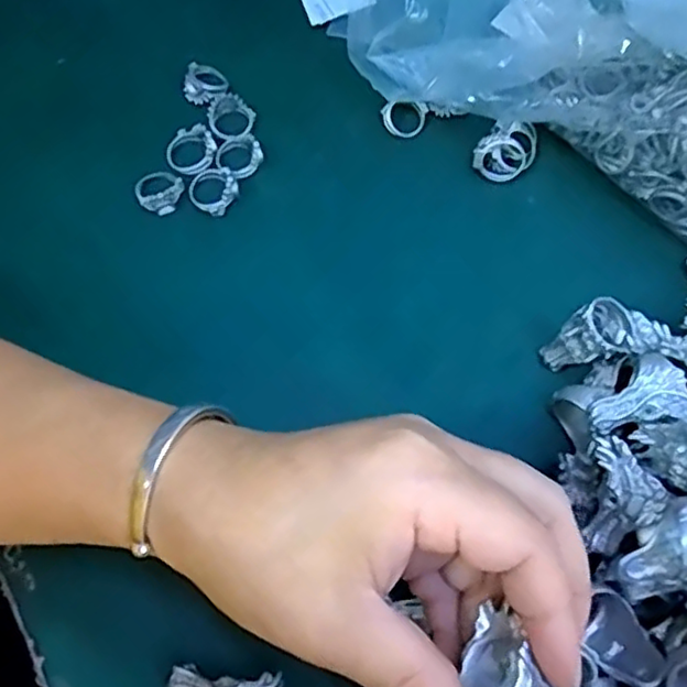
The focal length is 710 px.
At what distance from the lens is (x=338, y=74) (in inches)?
14.06

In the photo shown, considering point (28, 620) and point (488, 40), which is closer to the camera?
point (28, 620)

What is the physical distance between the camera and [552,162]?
339 mm

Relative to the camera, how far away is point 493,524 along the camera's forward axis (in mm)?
181

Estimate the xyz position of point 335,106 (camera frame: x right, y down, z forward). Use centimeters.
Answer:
(-0.4, -11.8, 35.1)

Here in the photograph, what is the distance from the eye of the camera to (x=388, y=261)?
0.323 meters

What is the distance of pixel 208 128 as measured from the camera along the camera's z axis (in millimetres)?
335

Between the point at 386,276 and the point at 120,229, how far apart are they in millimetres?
123

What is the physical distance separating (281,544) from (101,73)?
0.277m

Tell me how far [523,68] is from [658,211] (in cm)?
8.9

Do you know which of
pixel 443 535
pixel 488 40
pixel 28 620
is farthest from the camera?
pixel 488 40

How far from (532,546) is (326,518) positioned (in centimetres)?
5.4

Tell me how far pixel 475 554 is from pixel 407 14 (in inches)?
9.08

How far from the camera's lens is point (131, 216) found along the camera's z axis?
32.4 centimetres

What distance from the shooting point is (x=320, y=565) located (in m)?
0.182

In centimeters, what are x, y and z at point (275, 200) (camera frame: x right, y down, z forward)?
(-3.2, -6.6, 32.9)

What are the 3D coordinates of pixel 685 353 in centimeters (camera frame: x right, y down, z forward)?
(12.8, 0.4, 26.5)

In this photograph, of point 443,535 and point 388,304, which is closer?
point 443,535

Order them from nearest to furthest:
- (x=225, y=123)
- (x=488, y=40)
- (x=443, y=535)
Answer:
(x=443, y=535) < (x=488, y=40) < (x=225, y=123)

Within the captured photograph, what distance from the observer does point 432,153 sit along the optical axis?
343 millimetres

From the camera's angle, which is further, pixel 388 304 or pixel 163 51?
pixel 163 51

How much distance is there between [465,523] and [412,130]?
225 mm

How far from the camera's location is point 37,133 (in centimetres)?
34.6
